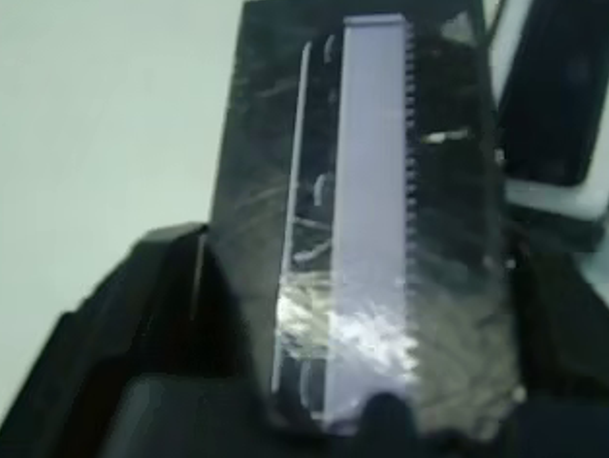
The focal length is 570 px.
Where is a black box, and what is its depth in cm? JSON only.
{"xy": [359, 191], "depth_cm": 10.0}
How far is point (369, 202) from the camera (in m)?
0.098
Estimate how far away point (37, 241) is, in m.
0.202
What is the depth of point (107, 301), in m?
0.085
